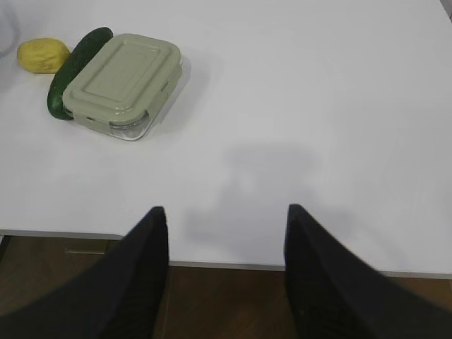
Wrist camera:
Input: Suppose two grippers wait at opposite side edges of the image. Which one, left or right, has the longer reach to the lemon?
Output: right
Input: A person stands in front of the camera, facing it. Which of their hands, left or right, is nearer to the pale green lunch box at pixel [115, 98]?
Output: right
